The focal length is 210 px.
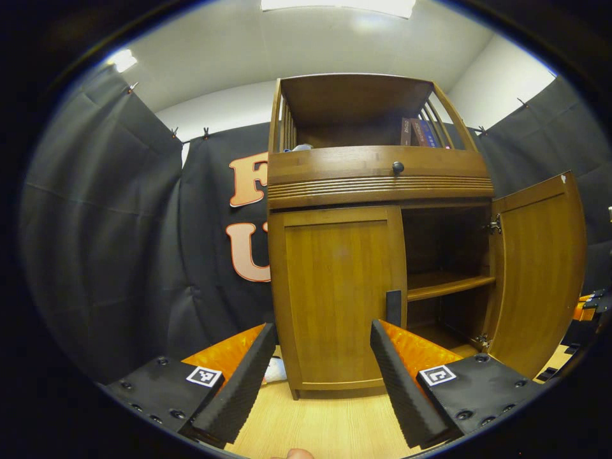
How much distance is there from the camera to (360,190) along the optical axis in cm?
34.8

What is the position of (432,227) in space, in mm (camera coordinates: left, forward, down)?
(-448, 625, -8)

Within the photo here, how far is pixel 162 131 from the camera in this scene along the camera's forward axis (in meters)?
0.83

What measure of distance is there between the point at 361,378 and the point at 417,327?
1.432 ft

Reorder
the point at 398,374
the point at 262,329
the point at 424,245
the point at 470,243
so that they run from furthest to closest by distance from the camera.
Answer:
1. the point at 424,245
2. the point at 470,243
3. the point at 262,329
4. the point at 398,374

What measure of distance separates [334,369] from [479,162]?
0.61 meters

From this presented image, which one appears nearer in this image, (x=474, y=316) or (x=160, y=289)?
(x=474, y=316)

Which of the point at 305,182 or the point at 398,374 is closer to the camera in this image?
the point at 398,374

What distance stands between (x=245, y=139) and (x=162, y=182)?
1.657 ft

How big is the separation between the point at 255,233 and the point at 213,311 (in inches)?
19.50

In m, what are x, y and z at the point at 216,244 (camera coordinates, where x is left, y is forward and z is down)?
(0.411, 0.870, 0.076)

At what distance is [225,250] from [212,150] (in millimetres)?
587

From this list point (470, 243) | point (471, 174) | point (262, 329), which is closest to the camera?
point (262, 329)

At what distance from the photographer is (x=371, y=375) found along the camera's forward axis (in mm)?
327

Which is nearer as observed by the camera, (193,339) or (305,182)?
(305,182)

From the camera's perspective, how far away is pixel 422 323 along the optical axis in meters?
0.63

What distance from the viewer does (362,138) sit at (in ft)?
2.32

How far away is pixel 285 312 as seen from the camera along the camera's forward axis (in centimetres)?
35.3

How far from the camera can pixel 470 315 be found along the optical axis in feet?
1.29

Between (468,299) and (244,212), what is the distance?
3.021ft

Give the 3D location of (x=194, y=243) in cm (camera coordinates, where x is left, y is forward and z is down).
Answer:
(54.2, 88.0, 7.6)

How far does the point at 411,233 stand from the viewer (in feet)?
2.09

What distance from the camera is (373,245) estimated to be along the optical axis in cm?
33.9
